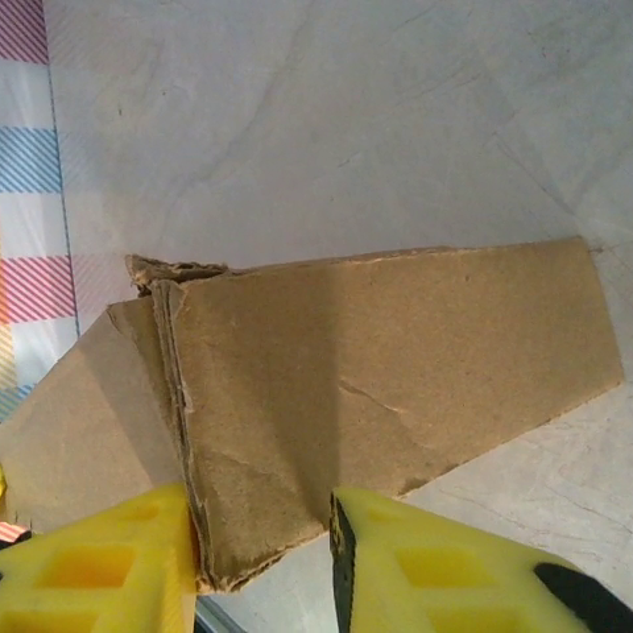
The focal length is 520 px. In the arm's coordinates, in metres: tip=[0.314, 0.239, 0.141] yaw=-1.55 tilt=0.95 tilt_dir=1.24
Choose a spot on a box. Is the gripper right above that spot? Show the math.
Box: at (371, 383)
Spot straight below the gripper: (269, 512)
Error right in the picture: about -0.005 m, after correcting for the viewing angle (in raw pixels, the point is right of the landing spot)
Error up in the picture: about 0.017 m
Picture right, in the arm's axes = (cos(yaw), sin(yaw)) = (cos(-1.55), sin(-1.55)) = (0.021, -1.000)
Picture up, in the arm's axes = (-sin(yaw), cos(yaw)) = (1.000, 0.021)
Move = error right * picture right + error up * picture up = -0.005 * (0.021, -1.000) + 0.017 * (1.000, 0.021) = (0.017, 0.005) m
Goal = tip + move = (0.314, 0.239) + (0.017, 0.005) = (0.331, 0.244) m
Length of the move = sqrt(0.017^2 + 0.005^2) = 0.018 m
Lined up (within 0.02 m)? 0.018 < 0.02, so yes
